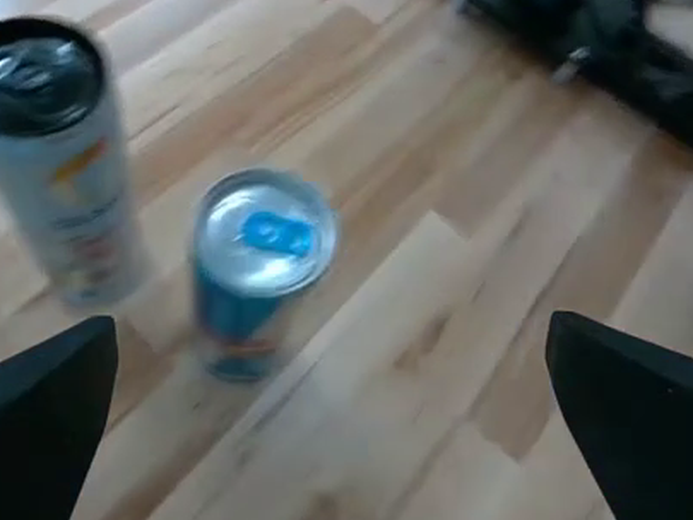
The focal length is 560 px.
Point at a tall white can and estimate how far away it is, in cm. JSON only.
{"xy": [45, 158], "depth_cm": 18.9}
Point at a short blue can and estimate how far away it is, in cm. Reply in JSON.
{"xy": [260, 277], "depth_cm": 19.5}
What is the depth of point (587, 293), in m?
0.368
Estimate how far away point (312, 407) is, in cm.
30.8
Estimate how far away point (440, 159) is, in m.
0.400
